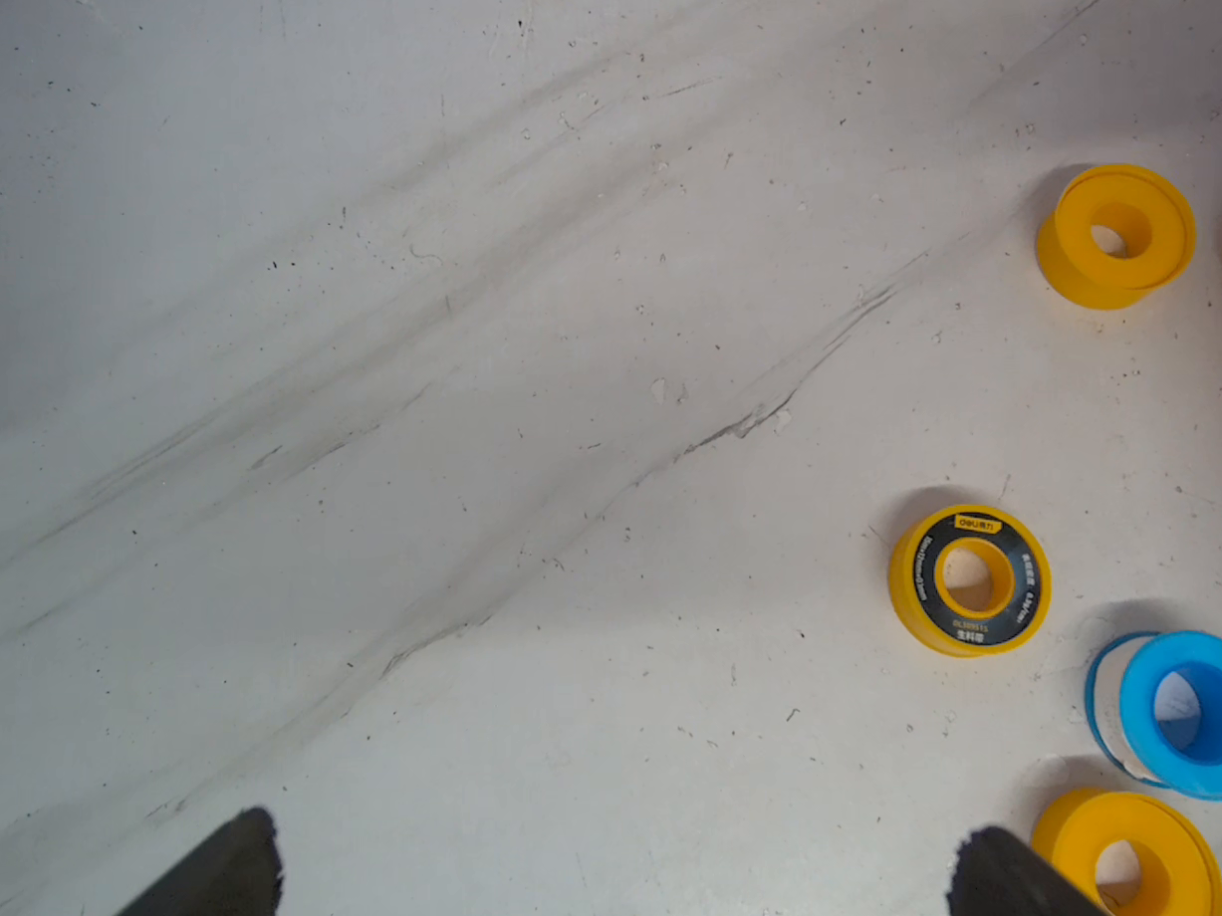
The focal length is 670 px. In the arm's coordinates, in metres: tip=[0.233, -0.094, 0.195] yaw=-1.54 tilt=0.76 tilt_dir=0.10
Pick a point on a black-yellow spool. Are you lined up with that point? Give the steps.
Black-yellow spool: at (970, 579)
Going straight down, the gripper lands at: (665, 756)
Error right in the picture ~ 0.124 m
Error up in the picture ~ 0.063 m
Picture right, in the arm's axes = (cos(yaw), sin(yaw)) = (cos(-1.54), sin(-1.54)) = (0.031, -1.000)
Picture up, in the arm's axes = (-sin(yaw), cos(yaw)) = (1.000, 0.031)
Move = error right * picture right + error up * picture up = 0.124 * (0.031, -1.000) + 0.063 * (1.000, 0.031) = (0.067, -0.122) m
Target = tip + move = (0.233, -0.094) + (0.067, -0.122) = (0.300, -0.216) m
Distance to move = sqrt(0.067**2 + (-0.122)**2) = 0.139 m
Lined up (within 0.02 m)? 0.139 >= 0.02, so no
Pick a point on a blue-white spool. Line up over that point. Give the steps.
Blue-white spool: at (1195, 714)
Going straight down, the gripper lands at: (665, 756)
Error right in the picture ~ 0.203 m
Error up in the picture ~ 0.015 m
Picture right, in the arm's axes = (cos(yaw), sin(yaw)) = (cos(-1.54), sin(-1.54)) = (0.031, -1.000)
Picture up, in the arm's axes = (-sin(yaw), cos(yaw)) = (1.000, 0.031)
Move = error right * picture right + error up * picture up = 0.203 * (0.031, -1.000) + 0.015 * (1.000, 0.031) = (0.021, -0.203) m
Target = tip + move = (0.233, -0.094) + (0.021, -0.203) = (0.254, -0.297) m
Distance to move = sqrt(0.021**2 + (-0.203)**2) = 0.204 m
Already lined up (within 0.02 m)? 0.204 >= 0.02, so no
